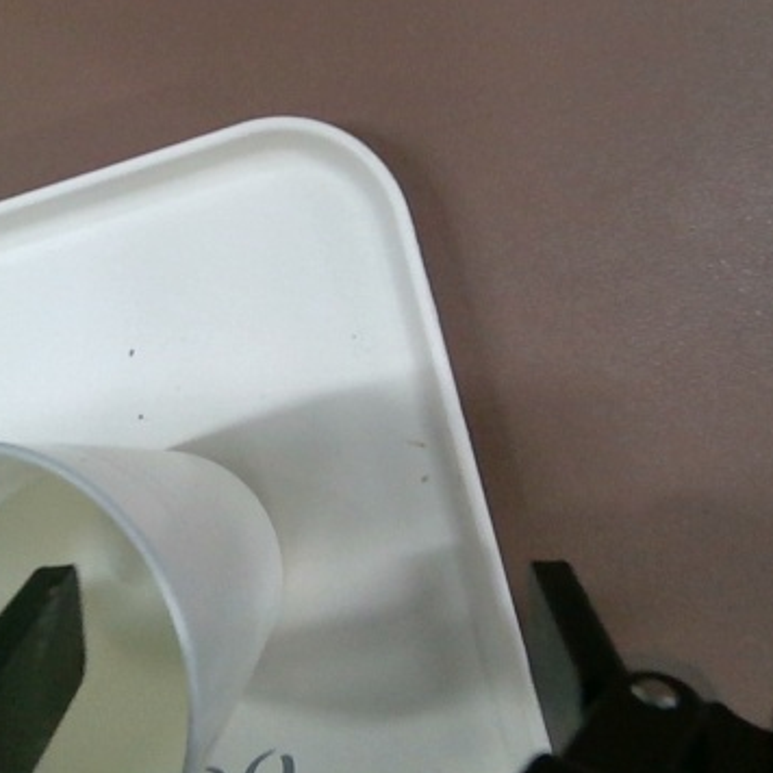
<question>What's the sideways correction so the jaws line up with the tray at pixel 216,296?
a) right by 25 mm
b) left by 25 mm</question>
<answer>b</answer>
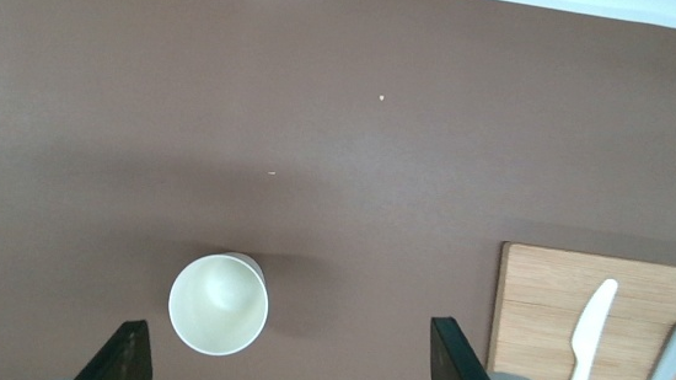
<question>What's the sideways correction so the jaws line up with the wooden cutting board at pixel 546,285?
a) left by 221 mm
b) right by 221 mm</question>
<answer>b</answer>
